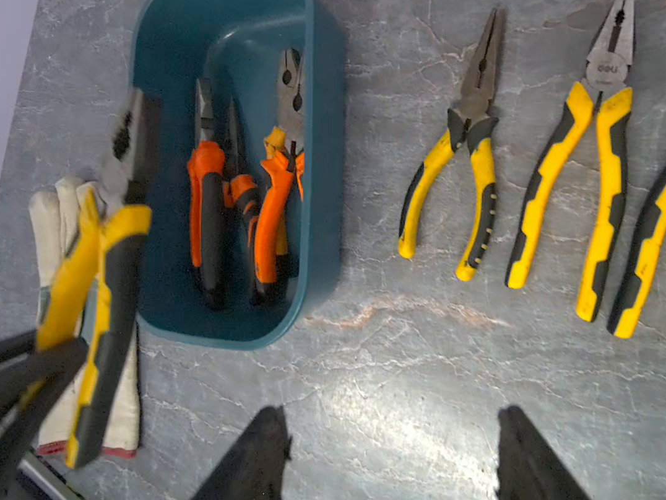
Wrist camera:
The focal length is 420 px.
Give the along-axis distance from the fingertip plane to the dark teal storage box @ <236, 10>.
0.30 metres.
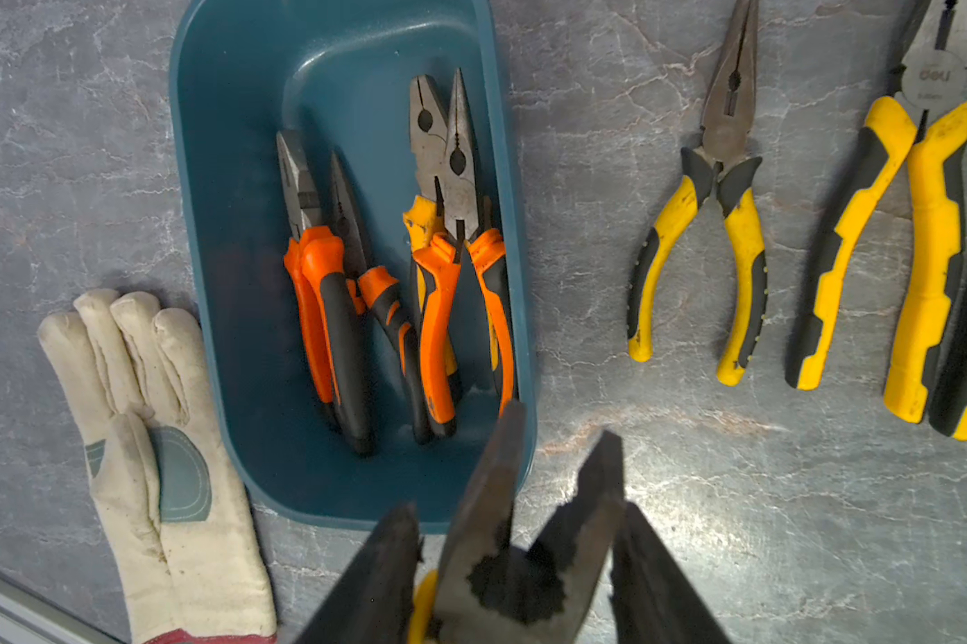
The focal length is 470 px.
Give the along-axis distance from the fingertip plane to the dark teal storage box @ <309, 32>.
0.21 metres.
